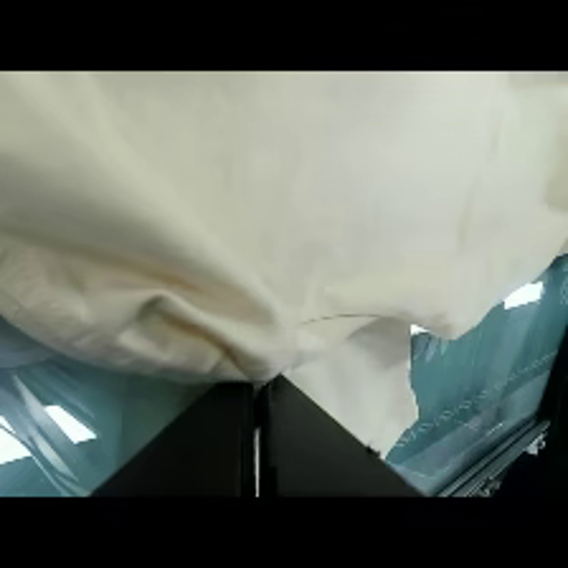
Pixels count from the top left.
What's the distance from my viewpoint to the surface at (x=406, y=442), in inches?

around 15.3 inches

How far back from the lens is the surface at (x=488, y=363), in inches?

around 18.6 inches

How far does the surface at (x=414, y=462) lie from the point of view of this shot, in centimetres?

around 41.2 centimetres

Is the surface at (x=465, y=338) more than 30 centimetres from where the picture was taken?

yes

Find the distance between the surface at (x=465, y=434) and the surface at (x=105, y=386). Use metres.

around 0.375 metres

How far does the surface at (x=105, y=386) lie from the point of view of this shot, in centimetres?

around 17.9 centimetres

